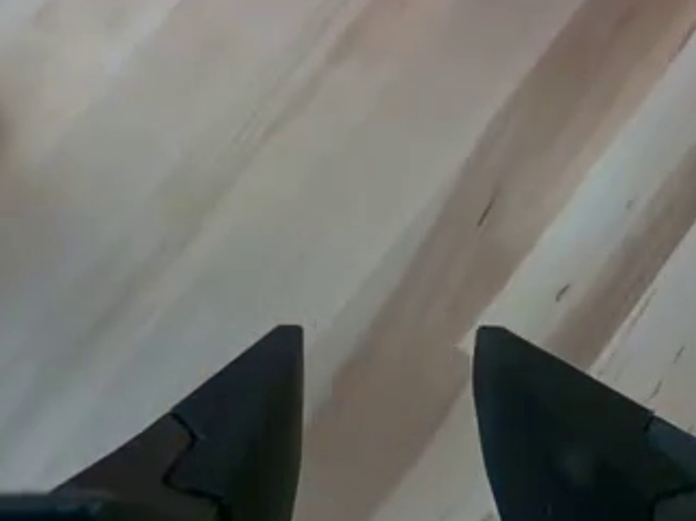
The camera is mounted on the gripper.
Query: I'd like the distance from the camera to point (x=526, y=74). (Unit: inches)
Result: 11.3 inches
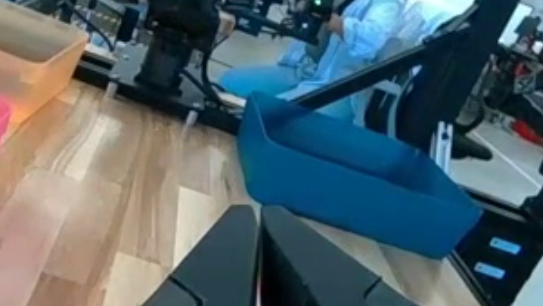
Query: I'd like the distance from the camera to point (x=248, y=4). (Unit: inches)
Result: 24.0 inches
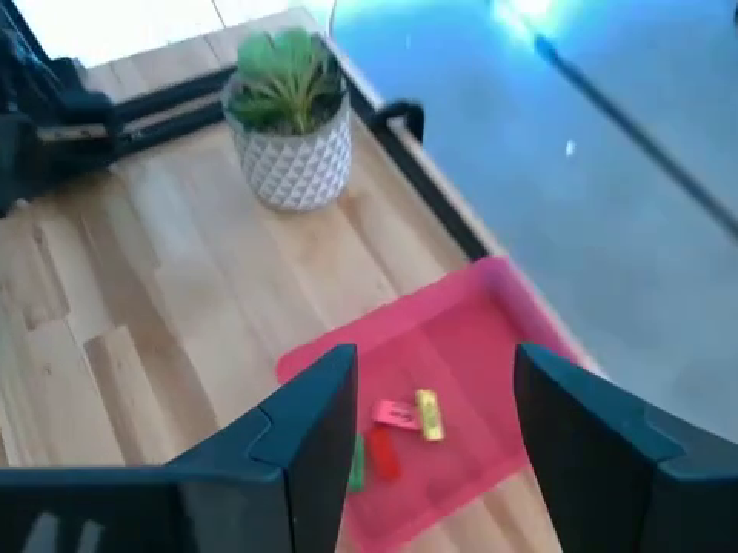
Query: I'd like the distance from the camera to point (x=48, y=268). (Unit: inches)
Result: 22.4 inches
